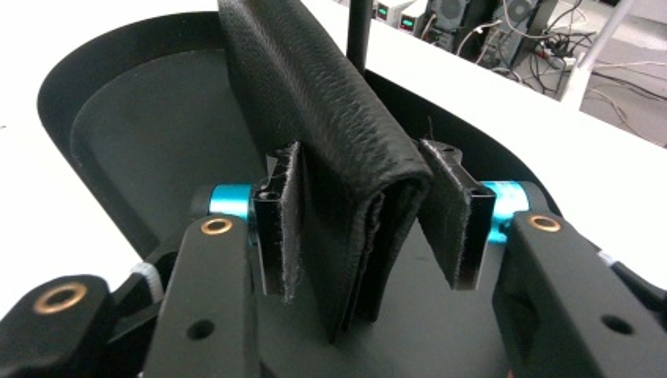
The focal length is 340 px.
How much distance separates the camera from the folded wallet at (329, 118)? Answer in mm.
98 millimeters
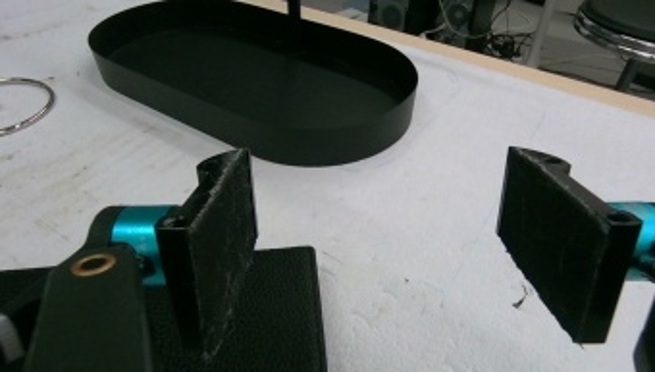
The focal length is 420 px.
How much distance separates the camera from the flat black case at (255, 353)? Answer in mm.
163 millimeters
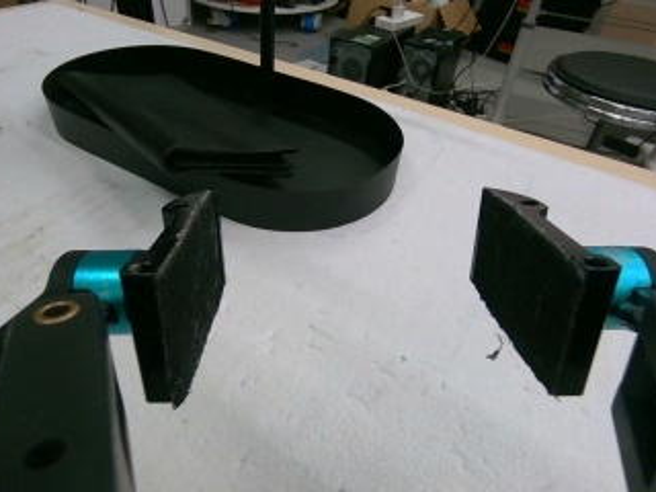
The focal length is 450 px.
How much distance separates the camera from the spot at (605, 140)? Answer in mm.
1830 millimeters
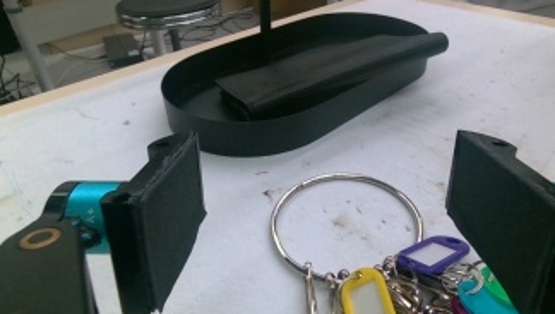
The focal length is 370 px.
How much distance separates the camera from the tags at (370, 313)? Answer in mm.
157 millimeters
